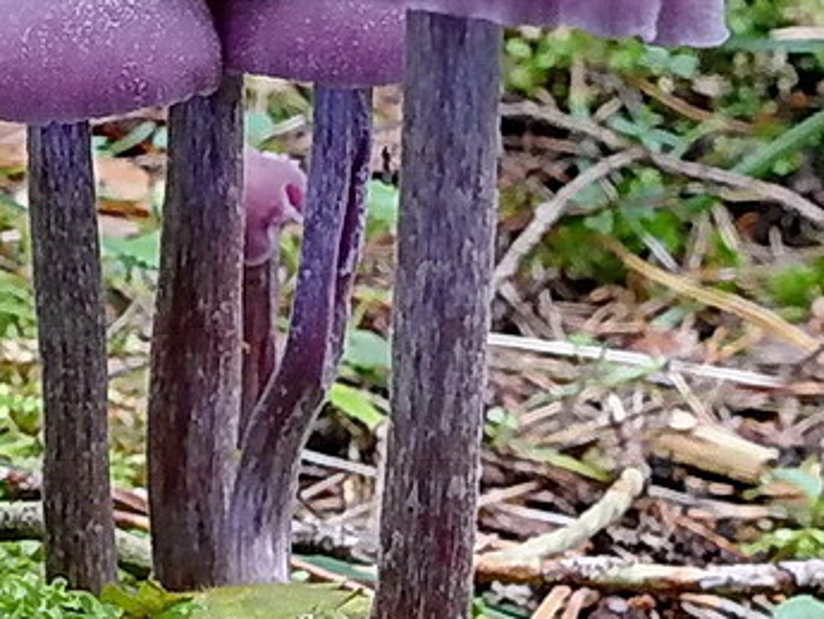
Seen from the camera, the twig @ (648,364) lies at a depth of 32 cm.
Seen from the camera, the thin stick @ (574,526) lies at a depth of 27 cm.
Seen from the camera, the mushroom stem @ (438,362) lies at a depth of 19 cm.
